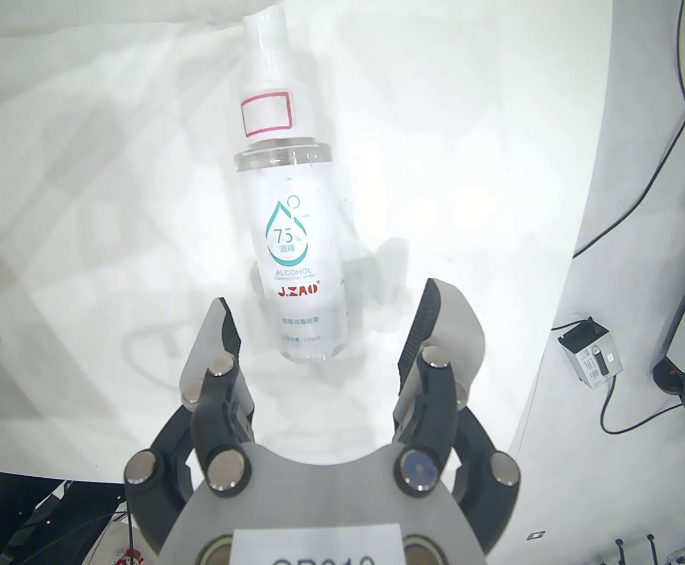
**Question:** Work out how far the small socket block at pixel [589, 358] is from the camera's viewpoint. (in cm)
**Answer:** 78.9 centimetres

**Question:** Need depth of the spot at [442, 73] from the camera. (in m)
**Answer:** 0.110 metres

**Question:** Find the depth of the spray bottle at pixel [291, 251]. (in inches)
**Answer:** 4.2 inches

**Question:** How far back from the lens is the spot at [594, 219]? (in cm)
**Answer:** 72.2 centimetres

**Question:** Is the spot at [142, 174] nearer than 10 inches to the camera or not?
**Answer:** yes

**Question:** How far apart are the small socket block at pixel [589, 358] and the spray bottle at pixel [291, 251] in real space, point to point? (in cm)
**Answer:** 110.8 centimetres

